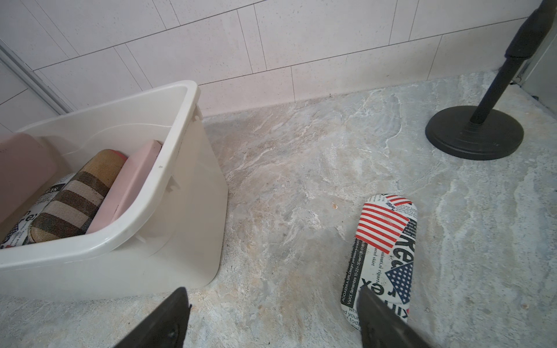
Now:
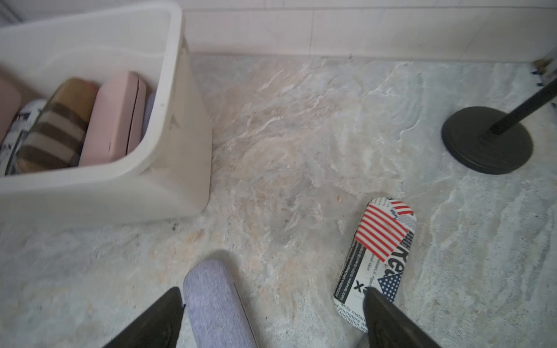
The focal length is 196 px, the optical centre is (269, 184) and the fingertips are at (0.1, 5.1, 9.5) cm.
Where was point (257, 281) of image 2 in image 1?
[258, 300]
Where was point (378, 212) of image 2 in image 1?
[374, 207]
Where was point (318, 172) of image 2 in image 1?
[312, 186]
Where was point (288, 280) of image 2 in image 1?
[291, 295]
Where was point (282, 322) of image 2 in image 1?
[288, 345]
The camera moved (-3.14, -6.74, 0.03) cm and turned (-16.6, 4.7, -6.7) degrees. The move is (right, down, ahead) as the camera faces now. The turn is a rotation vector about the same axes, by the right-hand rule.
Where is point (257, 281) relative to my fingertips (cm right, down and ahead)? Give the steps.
Match in image 1: (258, 300)
Lens distortion: small
Without the rotation = (258, 300) rotated by (16.6, -4.7, 6.7) degrees = (235, 231)
Parallax in y = 231 − 281 = -50 px
Pixels from centre = 231 − 184 = 47 px
Depth = (focal length × move down − pixels from centre × move ahead) / parallax = (196 × (-6.74) − 47 × 0.03) / (-50) = (-1321.04 − 1.41) / (-50) = -1322.45 / (-50) = 26.4 cm
Right of the camera ≈ -1.6 cm
Down from the camera ≈ 12.1 cm
Offset = (right, down, depth) − fingertips = (-1.6, 12.1, 26.4) − (0.1, 5.1, 9.5) = (-1.7, 7.0, 16.9) cm
Between the fingers? no
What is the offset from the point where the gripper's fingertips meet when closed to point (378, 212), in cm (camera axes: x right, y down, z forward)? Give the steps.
Match in image 1: (374, 207)
Lens distortion: small
Without the rotation = (374, 207) rotated by (16.6, -4.7, 6.7) degrees = (354, 161)
Parallax in y = 161 − 212 = -51 px
Pixels from centre = 161 − 184 = -23 px
Depth = (focal length × move down − pixels from centre × move ahead) / parallax = (196 × (-6.74) − (-23) × 0.03) / (-51) = (-1321.04 − (-0.69)) / (-51) = -1320.35 / (-51) = 25.9 cm
Right of the camera ≈ 14.5 cm
Down from the camera ≈ 3.4 cm
Offset = (right, down, depth) − fingertips = (14.5, 3.4, 25.9) − (0.1, 5.1, 9.5) = (14.4, -1.7, 16.4) cm
Between the fingers? no
